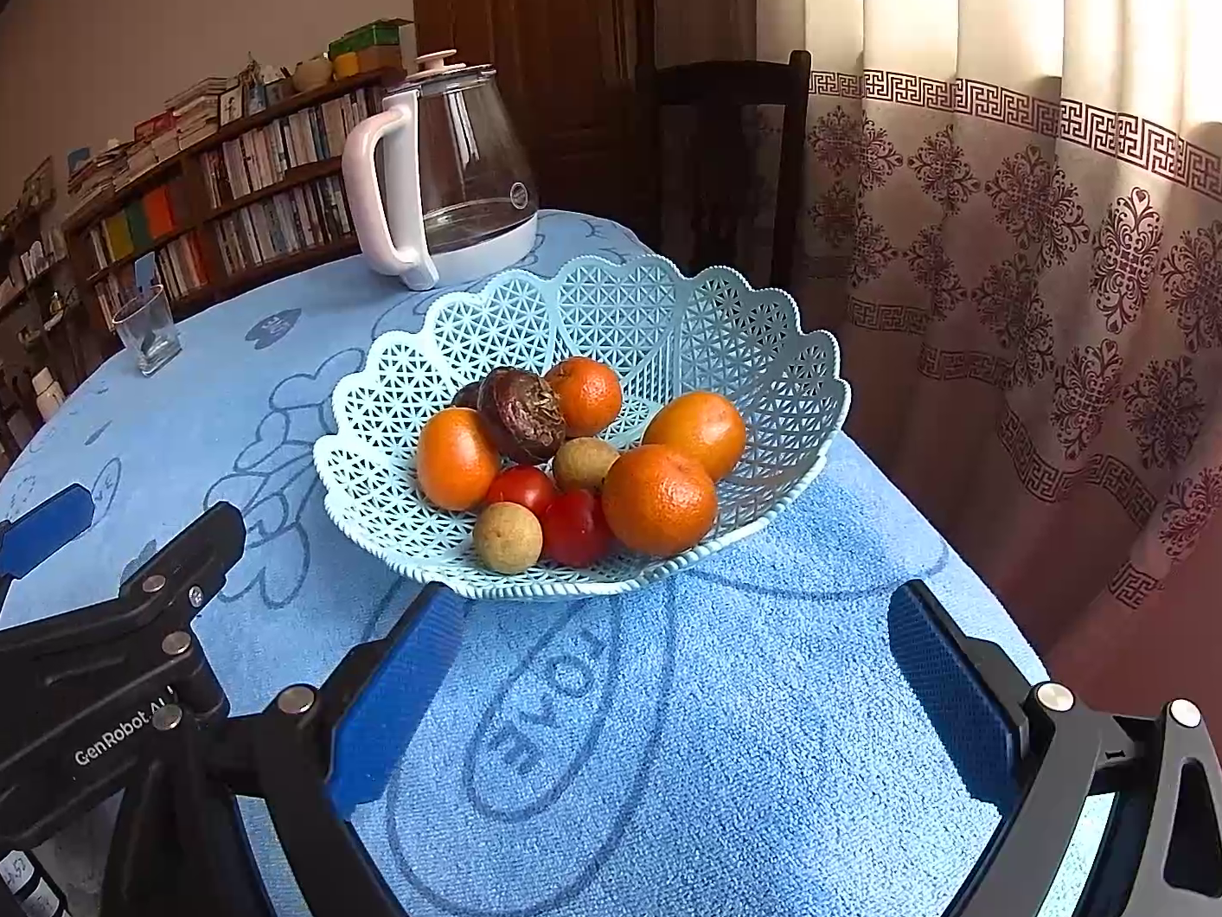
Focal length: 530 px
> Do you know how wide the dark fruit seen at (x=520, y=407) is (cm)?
3.1
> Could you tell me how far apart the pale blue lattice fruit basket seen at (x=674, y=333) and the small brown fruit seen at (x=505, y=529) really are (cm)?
15.3
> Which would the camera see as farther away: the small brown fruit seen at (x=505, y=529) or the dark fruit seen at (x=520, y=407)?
dark fruit
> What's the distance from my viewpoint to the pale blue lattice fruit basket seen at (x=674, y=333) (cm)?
28.3
